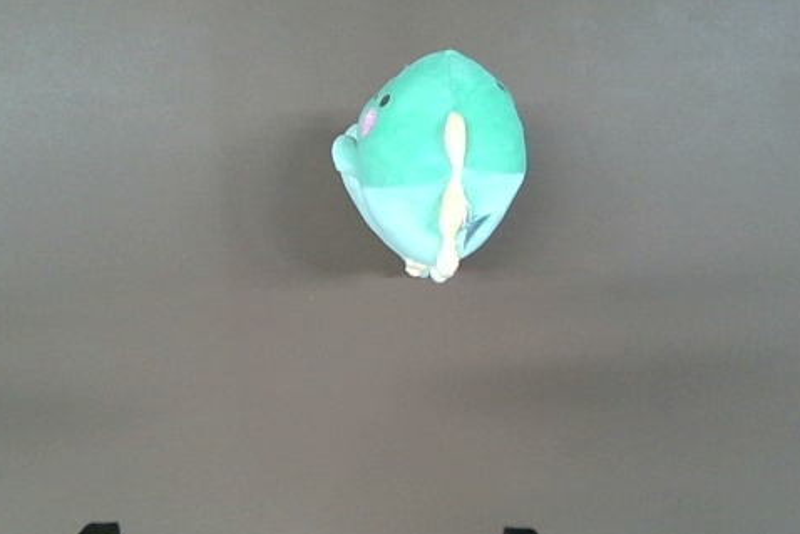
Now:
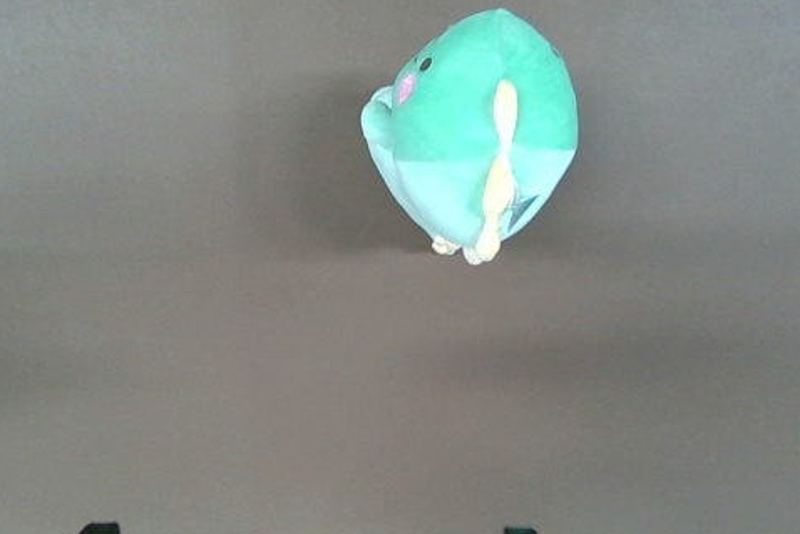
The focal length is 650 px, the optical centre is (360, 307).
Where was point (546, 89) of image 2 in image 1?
[492, 119]
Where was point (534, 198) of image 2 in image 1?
[486, 217]
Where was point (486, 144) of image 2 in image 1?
[439, 170]
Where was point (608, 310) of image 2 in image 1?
[577, 326]
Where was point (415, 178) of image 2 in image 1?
[379, 203]
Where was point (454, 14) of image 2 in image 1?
[418, 55]
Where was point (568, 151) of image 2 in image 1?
[516, 174]
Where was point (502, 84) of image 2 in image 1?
[452, 116]
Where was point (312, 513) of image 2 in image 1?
[301, 532]
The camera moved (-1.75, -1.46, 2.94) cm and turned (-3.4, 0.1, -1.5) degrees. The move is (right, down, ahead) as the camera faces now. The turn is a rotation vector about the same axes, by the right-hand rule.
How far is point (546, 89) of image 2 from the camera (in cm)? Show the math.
In image 1: (492, 119)
Lens distortion: small
Without the rotation = (492, 119) rotated by (3.4, -0.1, 1.5) degrees = (499, 80)
Disparity in x = 499 - 546 = -47 px
Pixels from centre = 499 - 360 = 139 px
Depth = (focal length · move right - pixels from centre · move ahead) / disparity = (650 · (-1.75) - 139 · 2.94) / (-47) = (-1137.5 - 408.66) / (-47) = -1546.16 / (-47) = 32.9 cm
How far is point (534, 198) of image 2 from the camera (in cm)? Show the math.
In image 1: (486, 217)
Lens distortion: small
Without the rotation = (486, 217) rotated by (3.4, -0.1, 1.5) degrees = (489, 181)
Disparity in x = 489 - 534 = -45 px
Pixels from centre = 489 - 360 = 129 px
Depth = (focal length · move right - pixels from centre · move ahead) / disparity = (650 · (-1.75) - 129 · 2.94) / (-45) = (-1137.5 - 379.26) / (-45) = -1516.76 / (-45) = 33.7 cm
